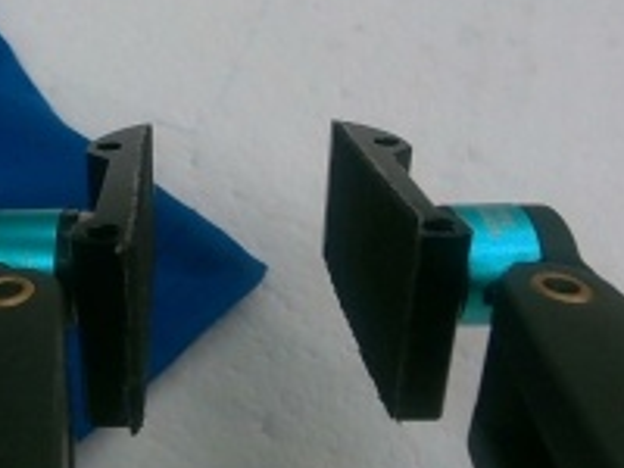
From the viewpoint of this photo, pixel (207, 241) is 0.136 m away.
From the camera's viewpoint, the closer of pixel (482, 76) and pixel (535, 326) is pixel (535, 326).
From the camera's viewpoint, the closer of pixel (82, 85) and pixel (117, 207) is pixel (117, 207).
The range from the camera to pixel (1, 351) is 0.060 m.
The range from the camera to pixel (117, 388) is 0.083 m.
